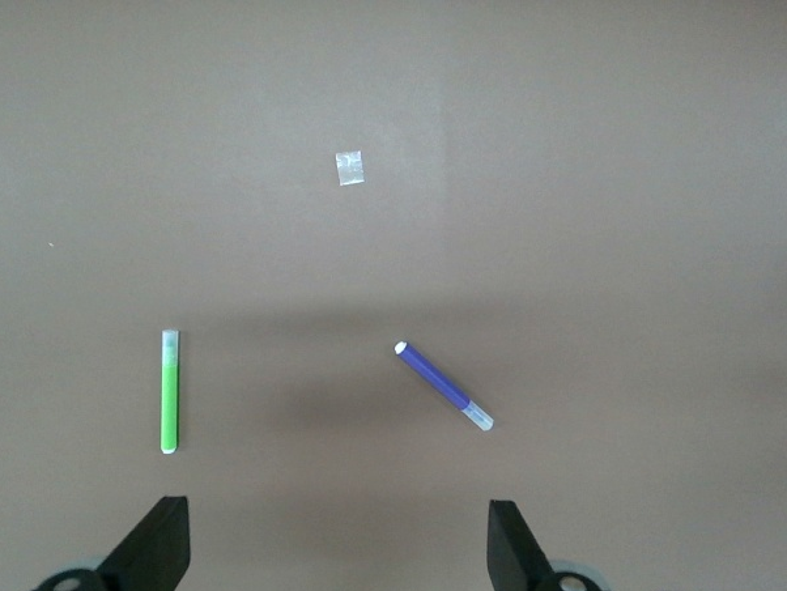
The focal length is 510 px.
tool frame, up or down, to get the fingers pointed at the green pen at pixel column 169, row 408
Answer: Shift down.
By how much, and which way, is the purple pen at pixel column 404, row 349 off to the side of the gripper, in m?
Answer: Around 0.042 meters right.
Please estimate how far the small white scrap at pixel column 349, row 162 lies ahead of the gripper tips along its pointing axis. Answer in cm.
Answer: About 33.5 centimeters, forward only.
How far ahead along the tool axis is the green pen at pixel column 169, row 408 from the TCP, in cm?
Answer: 35.8 centimeters or so.
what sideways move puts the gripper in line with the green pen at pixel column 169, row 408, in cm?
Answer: It comes to 20.2 centimeters left.
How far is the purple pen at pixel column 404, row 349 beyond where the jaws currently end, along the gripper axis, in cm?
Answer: 35.2 centimeters.
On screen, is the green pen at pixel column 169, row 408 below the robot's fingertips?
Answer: No.
